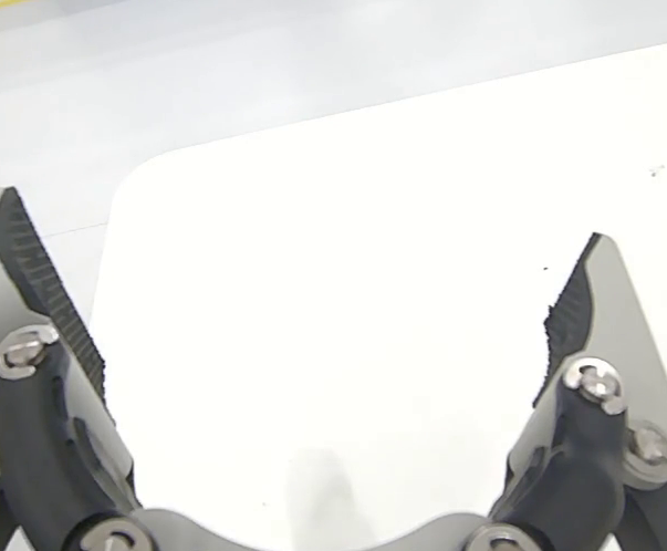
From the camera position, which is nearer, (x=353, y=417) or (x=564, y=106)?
(x=353, y=417)

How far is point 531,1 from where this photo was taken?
5.745 feet

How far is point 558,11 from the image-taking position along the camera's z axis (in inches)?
66.41

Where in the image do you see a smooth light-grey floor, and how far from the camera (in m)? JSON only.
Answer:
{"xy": [392, 61], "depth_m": 1.665}

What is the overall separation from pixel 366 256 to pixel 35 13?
2.731 meters

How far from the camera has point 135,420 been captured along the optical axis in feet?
0.969

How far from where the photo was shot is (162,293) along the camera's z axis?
34.4 cm

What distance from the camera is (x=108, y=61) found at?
193.8 cm

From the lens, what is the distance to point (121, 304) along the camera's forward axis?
0.343 metres

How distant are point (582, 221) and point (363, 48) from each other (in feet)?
5.183

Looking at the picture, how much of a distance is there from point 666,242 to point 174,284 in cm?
30.6

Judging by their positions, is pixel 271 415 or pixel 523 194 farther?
pixel 523 194

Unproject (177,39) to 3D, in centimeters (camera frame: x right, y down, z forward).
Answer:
(-61.3, -92.6, 196.1)

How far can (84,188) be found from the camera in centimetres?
152.7

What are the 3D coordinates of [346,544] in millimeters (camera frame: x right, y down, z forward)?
(6, 121, 251)

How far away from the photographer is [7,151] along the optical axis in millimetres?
1697

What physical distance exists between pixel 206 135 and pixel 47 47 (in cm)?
112.0

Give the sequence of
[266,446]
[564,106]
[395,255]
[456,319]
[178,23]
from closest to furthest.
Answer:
[266,446]
[456,319]
[395,255]
[564,106]
[178,23]
